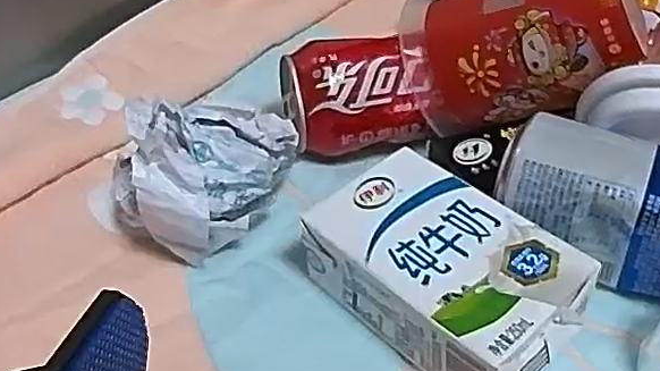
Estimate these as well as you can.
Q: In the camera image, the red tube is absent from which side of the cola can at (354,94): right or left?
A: left
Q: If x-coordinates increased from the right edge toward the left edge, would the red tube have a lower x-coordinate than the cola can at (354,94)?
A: yes
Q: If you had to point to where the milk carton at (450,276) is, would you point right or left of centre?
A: right
